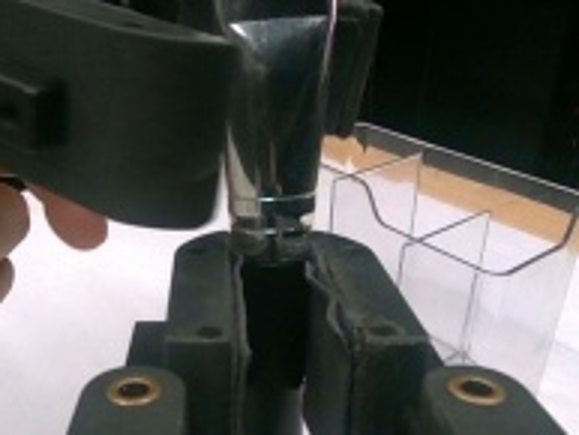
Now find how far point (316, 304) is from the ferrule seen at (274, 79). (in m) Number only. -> 0.028
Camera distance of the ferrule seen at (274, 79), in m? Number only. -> 0.079
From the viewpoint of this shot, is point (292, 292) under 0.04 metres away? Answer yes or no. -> no
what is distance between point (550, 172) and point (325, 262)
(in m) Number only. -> 1.664
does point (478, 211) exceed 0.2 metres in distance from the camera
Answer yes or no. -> yes
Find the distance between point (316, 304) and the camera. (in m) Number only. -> 0.083
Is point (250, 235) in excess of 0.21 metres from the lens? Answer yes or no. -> no
